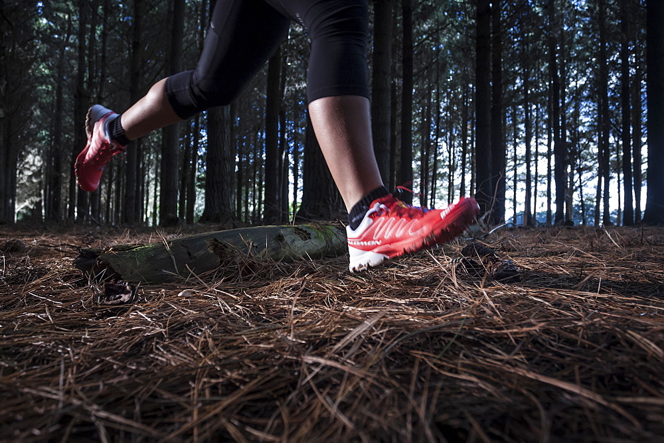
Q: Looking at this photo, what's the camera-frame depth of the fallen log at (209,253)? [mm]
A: Approximately 1117 millimetres
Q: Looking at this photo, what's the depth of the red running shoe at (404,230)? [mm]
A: Approximately 871 millimetres
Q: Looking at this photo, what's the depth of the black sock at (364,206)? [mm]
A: Approximately 934 millimetres
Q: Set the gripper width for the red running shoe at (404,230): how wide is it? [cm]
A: Approximately 11.7 centimetres
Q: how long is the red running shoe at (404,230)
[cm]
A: Approximately 26.8 centimetres
